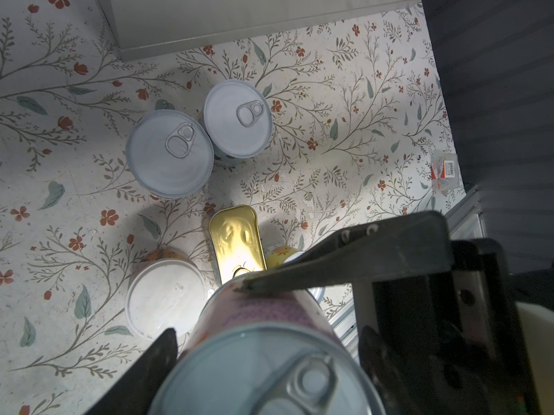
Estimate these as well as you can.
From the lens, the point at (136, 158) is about 20 centimetres away.
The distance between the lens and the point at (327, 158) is 37 centimetres.
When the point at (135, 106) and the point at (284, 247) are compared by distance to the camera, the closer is the point at (135, 106).
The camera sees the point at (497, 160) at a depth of 55 centimetres.
